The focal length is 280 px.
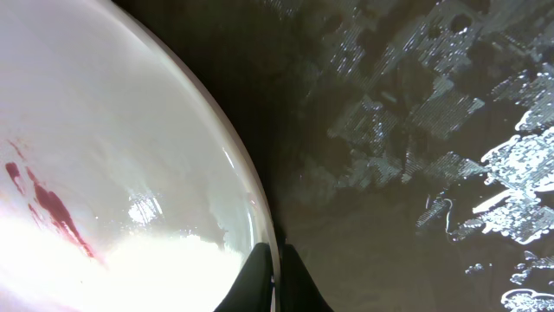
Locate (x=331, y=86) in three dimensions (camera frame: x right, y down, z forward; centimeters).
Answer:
(1.5, -1.8, 7.5)

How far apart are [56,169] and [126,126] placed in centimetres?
4.0

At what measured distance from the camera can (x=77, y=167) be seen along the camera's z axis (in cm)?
10.2

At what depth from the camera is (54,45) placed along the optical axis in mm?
83

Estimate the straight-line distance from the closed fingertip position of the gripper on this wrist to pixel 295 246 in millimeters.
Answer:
10

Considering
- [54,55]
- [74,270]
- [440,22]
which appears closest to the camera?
[440,22]

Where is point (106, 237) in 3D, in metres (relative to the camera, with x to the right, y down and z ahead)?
(-0.069, 0.034, 0.115)

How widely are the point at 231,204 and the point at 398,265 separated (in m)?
0.06

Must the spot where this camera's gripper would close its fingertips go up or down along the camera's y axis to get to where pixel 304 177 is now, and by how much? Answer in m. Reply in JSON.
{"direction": "up", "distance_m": 0.028}

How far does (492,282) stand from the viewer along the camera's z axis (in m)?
0.09

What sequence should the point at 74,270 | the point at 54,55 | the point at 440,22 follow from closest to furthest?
the point at 440,22, the point at 54,55, the point at 74,270

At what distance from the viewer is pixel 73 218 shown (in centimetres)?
11.5

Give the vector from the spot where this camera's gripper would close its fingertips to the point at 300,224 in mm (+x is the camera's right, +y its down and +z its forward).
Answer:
(9, -11, 2)

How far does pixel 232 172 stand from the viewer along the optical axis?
88 mm

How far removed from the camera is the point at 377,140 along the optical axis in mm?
78

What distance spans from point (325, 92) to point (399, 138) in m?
0.02

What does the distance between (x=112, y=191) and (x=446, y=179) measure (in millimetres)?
112

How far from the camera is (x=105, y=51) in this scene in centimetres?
8.0

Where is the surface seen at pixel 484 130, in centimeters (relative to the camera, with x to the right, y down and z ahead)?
(5.4, -0.6, 7.2)

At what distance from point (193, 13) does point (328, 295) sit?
107 millimetres

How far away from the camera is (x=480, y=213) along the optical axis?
82 millimetres

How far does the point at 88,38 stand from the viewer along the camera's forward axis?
0.08 m

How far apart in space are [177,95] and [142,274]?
0.276ft

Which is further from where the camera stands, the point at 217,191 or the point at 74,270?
the point at 74,270

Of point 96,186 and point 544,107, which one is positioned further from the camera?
point 96,186

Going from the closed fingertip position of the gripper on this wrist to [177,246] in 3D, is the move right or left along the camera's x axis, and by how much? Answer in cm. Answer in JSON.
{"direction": "left", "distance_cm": 3.7}
